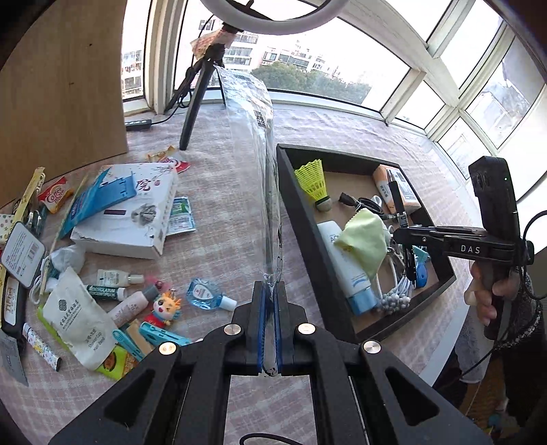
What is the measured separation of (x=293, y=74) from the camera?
0.461 meters

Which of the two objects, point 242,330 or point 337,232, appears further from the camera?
point 337,232

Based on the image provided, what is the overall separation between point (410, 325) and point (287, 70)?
65.5 centimetres

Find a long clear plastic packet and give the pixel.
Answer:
(262, 164)

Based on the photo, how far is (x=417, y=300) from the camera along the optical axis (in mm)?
285

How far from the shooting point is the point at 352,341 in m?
0.199

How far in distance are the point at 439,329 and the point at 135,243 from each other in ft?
1.788

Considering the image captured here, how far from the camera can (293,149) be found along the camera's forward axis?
32.7cm

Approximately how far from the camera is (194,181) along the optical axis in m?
0.292

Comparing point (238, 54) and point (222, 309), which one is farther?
point (238, 54)

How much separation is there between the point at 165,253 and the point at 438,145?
1.704 meters

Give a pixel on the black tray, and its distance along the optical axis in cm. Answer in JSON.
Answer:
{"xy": [308, 219], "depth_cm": 26.3}

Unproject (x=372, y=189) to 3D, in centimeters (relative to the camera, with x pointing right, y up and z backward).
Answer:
(22.8, 9.6, -42.3)

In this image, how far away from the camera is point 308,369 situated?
6.3cm

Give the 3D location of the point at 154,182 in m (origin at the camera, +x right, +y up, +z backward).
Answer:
(-0.139, 0.059, -0.220)

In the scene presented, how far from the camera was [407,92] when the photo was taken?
59.9cm

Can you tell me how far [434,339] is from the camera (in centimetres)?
28.6

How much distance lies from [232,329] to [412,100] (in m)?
1.209

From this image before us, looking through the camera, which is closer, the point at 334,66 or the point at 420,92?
the point at 334,66
